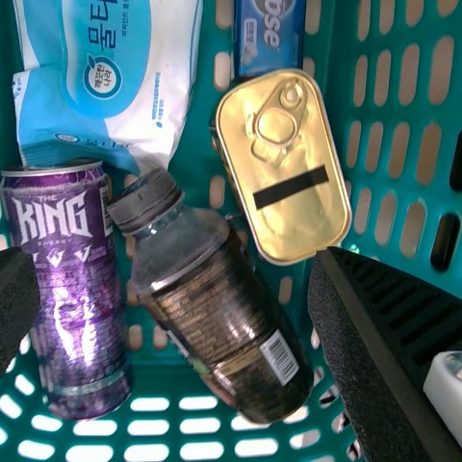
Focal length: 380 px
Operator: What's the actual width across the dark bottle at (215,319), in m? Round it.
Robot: Approximately 0.06 meters
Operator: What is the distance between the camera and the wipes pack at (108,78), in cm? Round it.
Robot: Approximately 18 centimeters
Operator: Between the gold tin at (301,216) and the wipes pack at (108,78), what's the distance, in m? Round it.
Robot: Approximately 0.12 meters
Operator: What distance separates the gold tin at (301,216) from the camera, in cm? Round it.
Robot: Approximately 21 centimeters
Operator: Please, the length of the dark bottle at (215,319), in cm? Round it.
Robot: Approximately 16 centimeters
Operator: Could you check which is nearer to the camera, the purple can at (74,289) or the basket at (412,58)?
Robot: The basket
